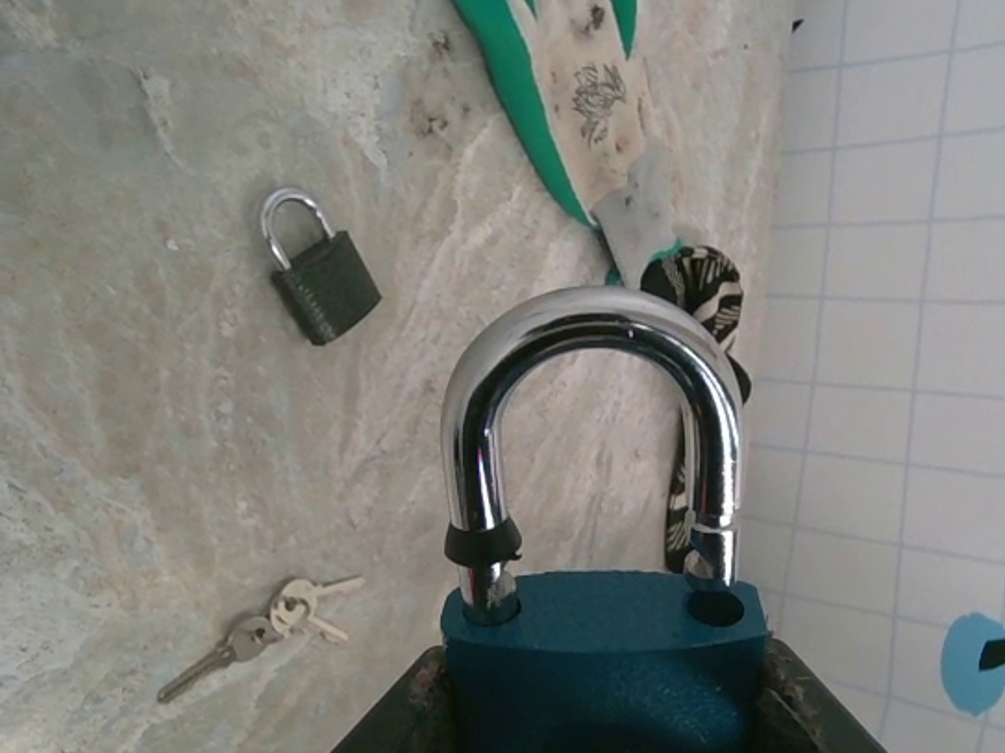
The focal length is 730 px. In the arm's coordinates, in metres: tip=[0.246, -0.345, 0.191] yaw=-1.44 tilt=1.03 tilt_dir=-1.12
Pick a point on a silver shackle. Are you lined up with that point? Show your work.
Silver shackle: at (574, 319)
Going straight down, the gripper lands at: (23, 490)
Offset right in the picture ≈ -0.014 m, after correcting for the viewing angle (in raw pixels, the point is right of the landing spot)
Offset up in the picture ≈ 0.048 m
Picture right, in the arm's axes = (cos(yaw), sin(yaw)) = (cos(-1.44), sin(-1.44)) = (0.130, -0.991)
Picture up, in the arm's axes = (-sin(yaw), cos(yaw)) = (0.991, 0.130)
Move = offset right · picture right + offset up · picture up = -0.014 · (0.130, -0.991) + 0.048 · (0.991, 0.130) = (0.046, 0.020) m
Goal = tip + move = (0.246, -0.345) + (0.046, 0.020) = (0.292, -0.325) m
Distance to move = √(0.046² + 0.020²) = 0.050 m
Lined up (within 0.02 m)? 0.050 ≥ 0.02, so no
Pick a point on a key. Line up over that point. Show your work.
Key: at (252, 633)
Going straight down, the gripper lands at: (23, 490)
Offset right in the picture ≈ 0.057 m
Offset up in the picture ≈ -0.065 m
Picture right, in the arm's axes = (cos(yaw), sin(yaw)) = (cos(-1.44), sin(-1.44)) = (0.130, -0.991)
Picture up, in the arm's axes = (-sin(yaw), cos(yaw)) = (0.991, 0.130)
Move = offset right · picture right + offset up · picture up = 0.057 · (0.130, -0.991) + (-0.065) · (0.991, 0.130) = (-0.057, -0.065) m
Goal = tip + move = (0.246, -0.345) + (-0.057, -0.065) = (0.189, -0.410) m
Distance to move = √((-0.057)² + (-0.065)²) = 0.086 m
Lined up before the move (within 0.02 m)? 0.086 ≥ 0.02, so no
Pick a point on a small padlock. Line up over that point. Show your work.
Small padlock: at (326, 289)
Going straight down, the gripper lands at: (23, 490)
Offset right in the picture ≈ 0.091 m
Offset up in the picture ≈ 0.052 m
Picture right, in the arm's axes = (cos(yaw), sin(yaw)) = (cos(-1.44), sin(-1.44)) = (0.130, -0.991)
Picture up, in the arm's axes = (-sin(yaw), cos(yaw)) = (0.991, 0.130)
Move = offset right · picture right + offset up · picture up = 0.091 · (0.130, -0.991) + 0.052 · (0.991, 0.130) = (0.063, -0.083) m
Goal = tip + move = (0.246, -0.345) + (0.063, -0.083) = (0.309, -0.428) m
Distance to move = √(0.063² + (-0.083)²) = 0.104 m
Lined up before the move (within 0.02 m)? 0.104 ≥ 0.02, so no
